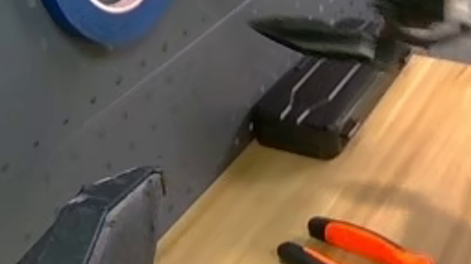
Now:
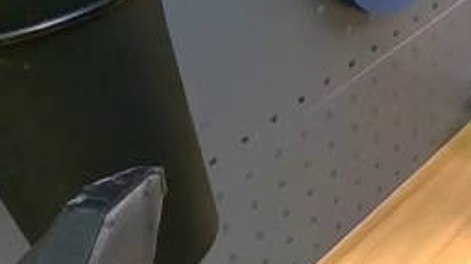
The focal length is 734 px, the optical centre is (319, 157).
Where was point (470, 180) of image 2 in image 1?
[247, 207]
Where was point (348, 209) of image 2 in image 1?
hidden
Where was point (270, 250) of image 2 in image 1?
out of view
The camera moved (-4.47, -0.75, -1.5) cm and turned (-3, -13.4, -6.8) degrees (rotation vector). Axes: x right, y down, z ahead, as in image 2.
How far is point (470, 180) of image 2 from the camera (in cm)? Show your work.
Match in image 1: (247, 207)
Lens distortion: small
Without the rotation = (247, 207) rotated by (3, 13.4, 6.8) degrees = (416, 170)
Shift in x = 416 − 470 = -54 px
Pixels from centre = 416 − 319 = 97 px
Depth = (focal length × move right − pixels from centre × move ahead) / shift = (734 × (-4.47) − 97 × (-1.5)) / (-54) = (-3280.98 − (-145.5)) / (-54) = -3135.48 / (-54) = 58.1 cm
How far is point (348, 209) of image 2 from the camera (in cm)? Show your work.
Match in image 1: hidden, so can't triangulate
Estimated depth ≈ 52.0 cm
